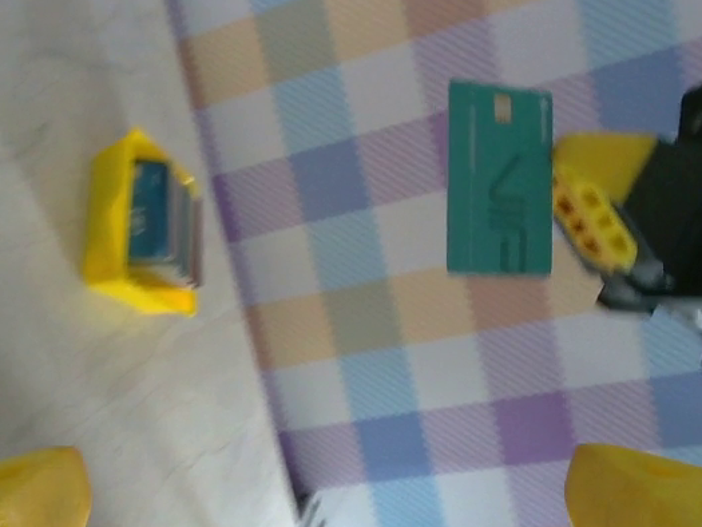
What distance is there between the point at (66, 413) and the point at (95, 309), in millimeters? 77 mm
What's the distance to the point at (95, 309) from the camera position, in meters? 0.361 m
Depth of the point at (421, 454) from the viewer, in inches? 26.5 in
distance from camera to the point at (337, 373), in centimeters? 68.0 cm
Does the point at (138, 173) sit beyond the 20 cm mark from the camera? yes
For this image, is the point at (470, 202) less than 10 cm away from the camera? no
